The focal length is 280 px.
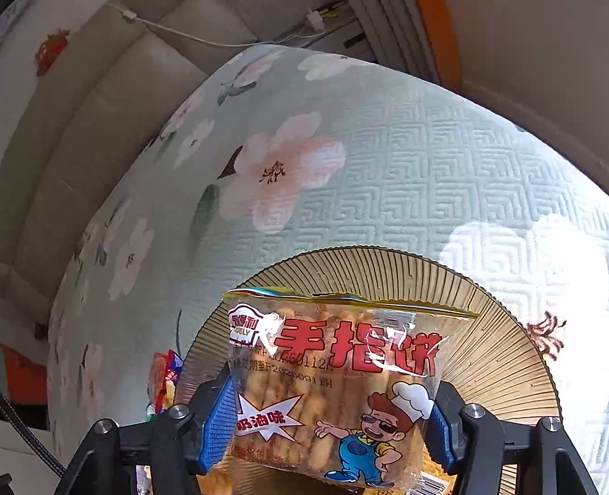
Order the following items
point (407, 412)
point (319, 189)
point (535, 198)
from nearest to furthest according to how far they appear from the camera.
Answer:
point (407, 412), point (535, 198), point (319, 189)

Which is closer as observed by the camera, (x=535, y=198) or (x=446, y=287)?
(x=446, y=287)

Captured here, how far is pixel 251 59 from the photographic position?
0.716 meters

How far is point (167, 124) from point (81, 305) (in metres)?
0.678

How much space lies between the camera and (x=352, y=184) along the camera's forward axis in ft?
0.926

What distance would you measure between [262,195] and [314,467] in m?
0.317

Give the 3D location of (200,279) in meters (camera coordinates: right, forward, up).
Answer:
(-0.137, 0.348, -0.039)

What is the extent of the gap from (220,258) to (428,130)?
28.9 centimetres

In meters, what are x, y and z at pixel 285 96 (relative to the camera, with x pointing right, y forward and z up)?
(-0.039, 0.459, 0.278)

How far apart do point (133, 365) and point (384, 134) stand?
1.598 ft

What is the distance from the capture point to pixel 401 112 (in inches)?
11.67

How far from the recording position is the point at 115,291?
19.84 inches

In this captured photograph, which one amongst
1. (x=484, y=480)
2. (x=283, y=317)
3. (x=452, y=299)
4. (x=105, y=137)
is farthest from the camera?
(x=105, y=137)

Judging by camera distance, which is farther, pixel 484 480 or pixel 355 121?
pixel 355 121

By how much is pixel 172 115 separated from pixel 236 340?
1066 millimetres

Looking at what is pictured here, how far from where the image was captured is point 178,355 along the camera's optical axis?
31.2cm

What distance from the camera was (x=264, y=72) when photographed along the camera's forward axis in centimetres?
58.7

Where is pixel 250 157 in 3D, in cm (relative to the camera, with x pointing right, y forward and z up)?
(-8.4, 41.3, 14.0)

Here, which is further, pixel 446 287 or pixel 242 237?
pixel 242 237

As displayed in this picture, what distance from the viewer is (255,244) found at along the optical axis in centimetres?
31.8

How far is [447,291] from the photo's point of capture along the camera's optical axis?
141 millimetres

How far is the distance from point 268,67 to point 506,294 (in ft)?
2.279

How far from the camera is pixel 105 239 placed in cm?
70.3
